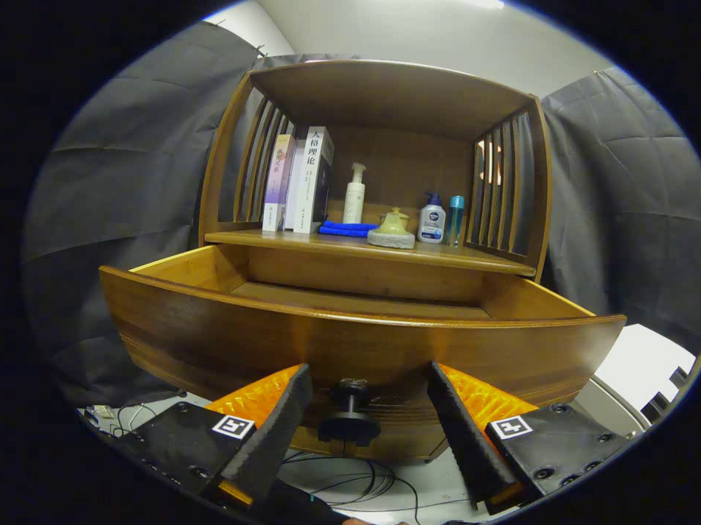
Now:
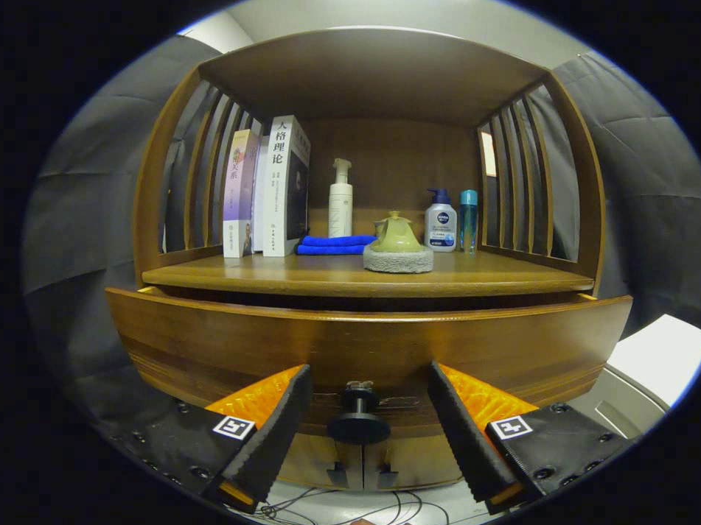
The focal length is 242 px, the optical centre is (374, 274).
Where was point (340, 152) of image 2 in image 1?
[359, 156]
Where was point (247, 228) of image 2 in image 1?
[282, 210]
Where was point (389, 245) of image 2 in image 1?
[384, 229]
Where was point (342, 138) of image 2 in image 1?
[361, 144]
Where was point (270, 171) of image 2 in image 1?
[304, 169]
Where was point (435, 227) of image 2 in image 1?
[426, 223]
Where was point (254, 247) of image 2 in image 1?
[285, 225]
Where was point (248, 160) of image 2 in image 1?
[287, 158]
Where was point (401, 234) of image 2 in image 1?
[393, 223]
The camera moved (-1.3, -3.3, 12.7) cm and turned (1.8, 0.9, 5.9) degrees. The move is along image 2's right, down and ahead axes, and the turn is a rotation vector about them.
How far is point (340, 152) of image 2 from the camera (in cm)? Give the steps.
Same point in image 1: (359, 156)
Lens distortion: too large to triangulate
Depth ~ 47.9 cm
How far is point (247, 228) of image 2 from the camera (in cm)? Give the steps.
Same point in image 1: (282, 210)
Lens distortion: too large to triangulate
Depth ~ 33.3 cm
